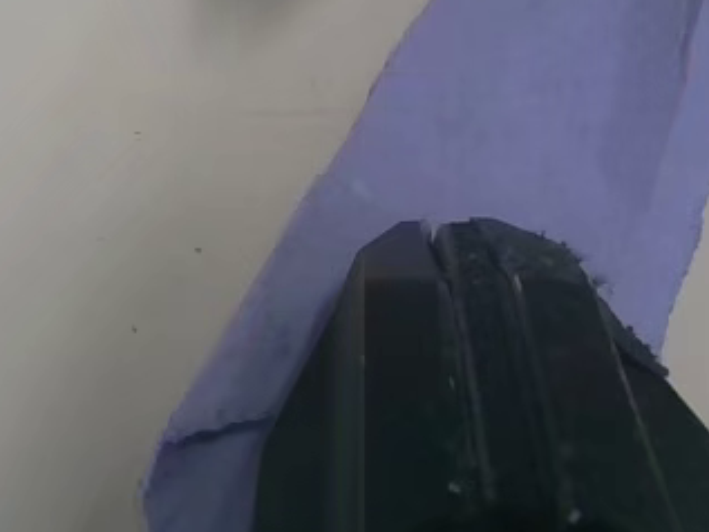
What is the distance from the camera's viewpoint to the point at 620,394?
0.064 metres

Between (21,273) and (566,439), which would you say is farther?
(21,273)

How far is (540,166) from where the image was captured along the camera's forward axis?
0.107 m

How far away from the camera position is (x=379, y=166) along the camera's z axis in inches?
4.18

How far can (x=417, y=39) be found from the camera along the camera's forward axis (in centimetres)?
11.3

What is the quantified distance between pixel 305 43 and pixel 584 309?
6.2 centimetres

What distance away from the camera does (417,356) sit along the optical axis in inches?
2.59

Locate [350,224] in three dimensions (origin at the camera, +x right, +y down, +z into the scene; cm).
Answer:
(0.0, -0.5, 10.2)

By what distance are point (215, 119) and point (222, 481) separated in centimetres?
4.7

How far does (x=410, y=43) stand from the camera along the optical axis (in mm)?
113

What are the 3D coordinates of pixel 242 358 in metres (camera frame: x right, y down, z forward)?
(-0.012, 0.009, 0.094)

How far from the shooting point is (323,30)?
116mm

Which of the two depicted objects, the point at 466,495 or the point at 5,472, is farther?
the point at 5,472

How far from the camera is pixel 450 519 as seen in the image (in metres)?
0.058

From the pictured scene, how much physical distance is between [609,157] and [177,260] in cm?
5.4

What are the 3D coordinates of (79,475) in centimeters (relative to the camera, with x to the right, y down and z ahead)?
(-2.9, 2.2, 9.6)

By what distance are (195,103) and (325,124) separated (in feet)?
0.057

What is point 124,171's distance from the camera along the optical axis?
0.110 meters

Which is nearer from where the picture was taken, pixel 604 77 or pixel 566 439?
pixel 566 439

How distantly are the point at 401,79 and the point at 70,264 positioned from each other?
0.046 metres

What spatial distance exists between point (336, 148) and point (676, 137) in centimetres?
4.3
